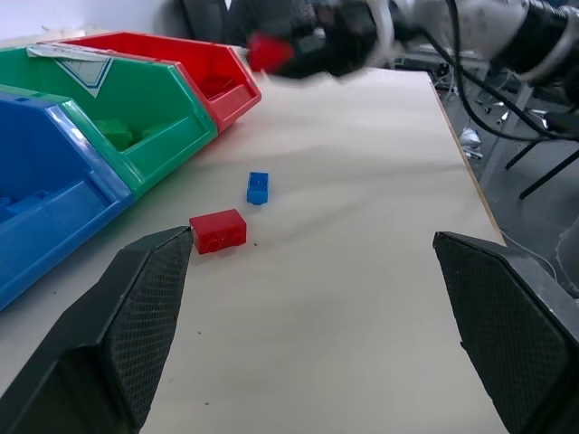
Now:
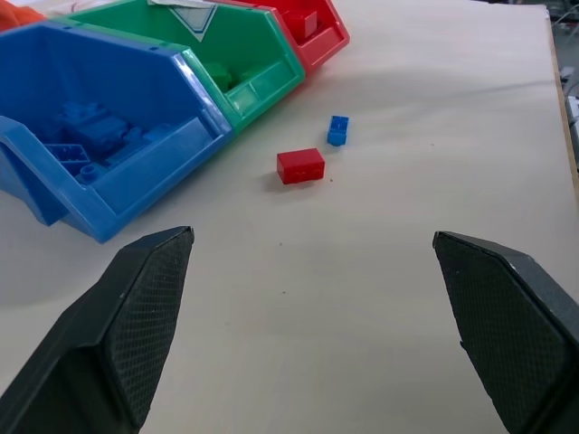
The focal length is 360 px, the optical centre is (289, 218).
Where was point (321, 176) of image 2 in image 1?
[243, 241]
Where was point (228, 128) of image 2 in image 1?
[126, 193]
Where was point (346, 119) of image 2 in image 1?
[265, 175]
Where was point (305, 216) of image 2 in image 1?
[227, 292]
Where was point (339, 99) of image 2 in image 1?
[256, 156]
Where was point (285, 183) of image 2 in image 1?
[201, 252]
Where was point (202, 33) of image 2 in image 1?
[96, 88]
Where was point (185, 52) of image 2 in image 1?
[65, 104]
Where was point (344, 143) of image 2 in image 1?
[266, 201]
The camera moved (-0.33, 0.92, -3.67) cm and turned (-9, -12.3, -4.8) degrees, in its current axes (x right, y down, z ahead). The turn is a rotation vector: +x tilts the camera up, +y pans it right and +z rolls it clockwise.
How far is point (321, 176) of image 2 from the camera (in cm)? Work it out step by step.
In image 1: (243, 241)
Lens distortion: small
Without the rotation = (243, 241) rotated by (9, 12.3, 4.8) degrees = (321, 184)
Disparity in y = 184 - 176 = 8 px, too small to triangulate
Estimated depth ≈ 26.8 cm
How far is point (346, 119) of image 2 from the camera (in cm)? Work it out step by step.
In image 1: (265, 175)
Lens distortion: small
Without the rotation = (265, 175) rotated by (9, 12.3, 4.8) degrees = (350, 117)
Disparity in x = 350 - 346 = 4 px, too small to triangulate
Estimated depth ≈ 30.7 cm
